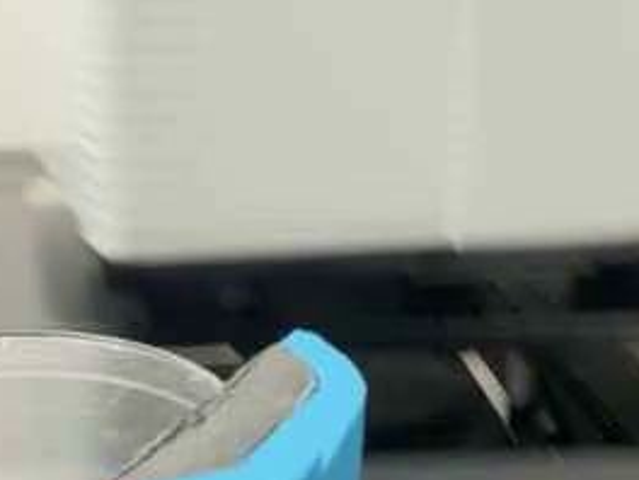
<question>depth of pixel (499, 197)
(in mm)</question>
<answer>Approx. 377 mm.</answer>
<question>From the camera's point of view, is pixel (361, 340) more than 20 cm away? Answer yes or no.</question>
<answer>Yes.</answer>
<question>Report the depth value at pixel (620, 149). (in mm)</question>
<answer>Approx. 386 mm.</answer>
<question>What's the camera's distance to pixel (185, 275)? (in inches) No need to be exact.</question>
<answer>Approx. 15 in.</answer>
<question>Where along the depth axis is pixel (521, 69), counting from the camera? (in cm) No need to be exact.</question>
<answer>Approx. 37 cm.</answer>
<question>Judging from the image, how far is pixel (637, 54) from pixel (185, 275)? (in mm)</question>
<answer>Approx. 172 mm.</answer>
